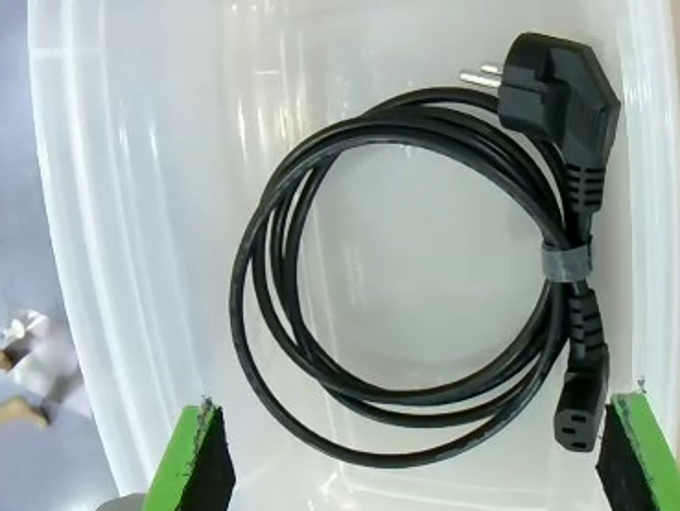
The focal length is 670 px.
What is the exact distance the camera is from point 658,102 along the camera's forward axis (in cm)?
14.4

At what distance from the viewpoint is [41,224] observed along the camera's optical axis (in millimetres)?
1801

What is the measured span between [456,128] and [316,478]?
203mm

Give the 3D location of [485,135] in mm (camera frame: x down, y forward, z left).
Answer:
(-46, 247, -54)

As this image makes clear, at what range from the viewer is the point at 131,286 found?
267 millimetres

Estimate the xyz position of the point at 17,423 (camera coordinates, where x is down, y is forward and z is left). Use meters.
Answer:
(0.577, 2.163, 1.171)

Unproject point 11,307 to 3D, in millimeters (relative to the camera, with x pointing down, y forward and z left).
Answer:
(151, 1973, 1059)

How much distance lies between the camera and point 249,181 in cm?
31.6

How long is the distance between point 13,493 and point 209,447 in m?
2.714

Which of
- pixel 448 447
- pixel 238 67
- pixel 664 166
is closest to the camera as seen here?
pixel 664 166

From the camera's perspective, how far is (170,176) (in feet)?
0.933

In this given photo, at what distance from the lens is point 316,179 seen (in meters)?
0.294

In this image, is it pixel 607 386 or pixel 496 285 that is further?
pixel 496 285

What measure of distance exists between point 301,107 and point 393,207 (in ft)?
0.207

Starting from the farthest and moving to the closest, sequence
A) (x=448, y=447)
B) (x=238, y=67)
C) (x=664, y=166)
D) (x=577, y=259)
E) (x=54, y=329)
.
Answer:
(x=54, y=329), (x=238, y=67), (x=448, y=447), (x=577, y=259), (x=664, y=166)

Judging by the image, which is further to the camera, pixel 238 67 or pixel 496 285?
pixel 238 67

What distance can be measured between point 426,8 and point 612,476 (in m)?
0.206

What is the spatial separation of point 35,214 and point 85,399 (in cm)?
57.2

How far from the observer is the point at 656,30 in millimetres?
140

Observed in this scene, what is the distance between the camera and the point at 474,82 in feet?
0.860

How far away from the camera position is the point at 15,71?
1700mm

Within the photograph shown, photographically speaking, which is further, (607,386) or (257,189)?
(257,189)

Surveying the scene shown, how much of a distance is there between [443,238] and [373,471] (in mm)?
132
